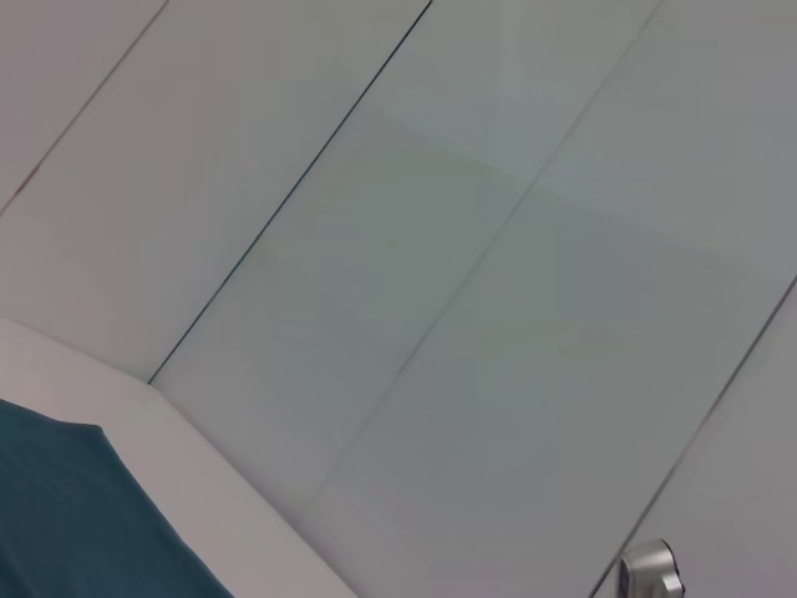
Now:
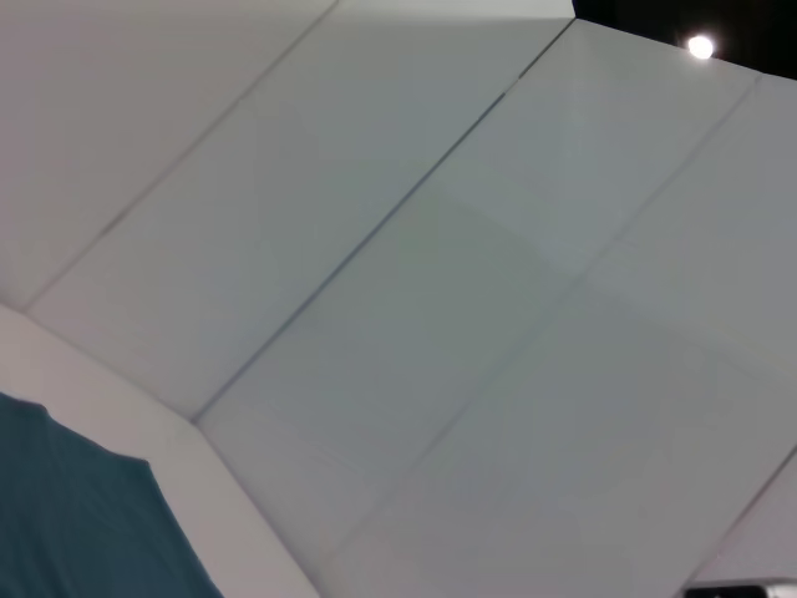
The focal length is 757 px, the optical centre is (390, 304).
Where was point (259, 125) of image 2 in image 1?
[174, 59]
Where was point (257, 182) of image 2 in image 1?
[180, 122]
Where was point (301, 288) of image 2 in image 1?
[245, 232]
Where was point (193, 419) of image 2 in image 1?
[150, 380]
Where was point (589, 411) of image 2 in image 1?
[553, 321]
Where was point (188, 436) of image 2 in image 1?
[146, 398]
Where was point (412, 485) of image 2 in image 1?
[383, 417]
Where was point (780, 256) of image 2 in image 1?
[729, 139]
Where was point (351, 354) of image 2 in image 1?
[306, 294]
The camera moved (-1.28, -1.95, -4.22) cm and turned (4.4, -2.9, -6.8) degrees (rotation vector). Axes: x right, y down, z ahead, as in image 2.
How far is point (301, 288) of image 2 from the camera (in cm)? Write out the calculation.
Match in image 1: (245, 232)
Lens distortion: small
Without the rotation = (245, 232) rotated by (-4.4, 2.9, 6.8) degrees = (291, 276)
Parallax in y = 276 - 288 = -12 px
Pixels from centre = 276 - 304 = -28 px
Depth = (focal length * move down - pixels from centre * move ahead) / parallax = (757 * (-1.95) - (-28) * (-4.22)) / (-12) = (-1476.15 - 118.16) / (-12) = -1594.31 / (-12) = 132.9 cm
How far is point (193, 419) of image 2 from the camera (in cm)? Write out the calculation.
Match in image 1: (150, 380)
Lens distortion: small
Without the rotation = (150, 380) rotated by (-4.4, 2.9, 6.8) degrees = (179, 411)
Parallax in x = 179 - 193 = -14 px
Pixels from centre = 179 - 390 = -211 px
Depth = (focal length * move right - pixels from centre * move ahead) / parallax = (757 * (-1.28) - (-211) * (-4.22)) / (-14) = (-968.96 - 890.42) / (-14) = -1859.38 / (-14) = 132.8 cm
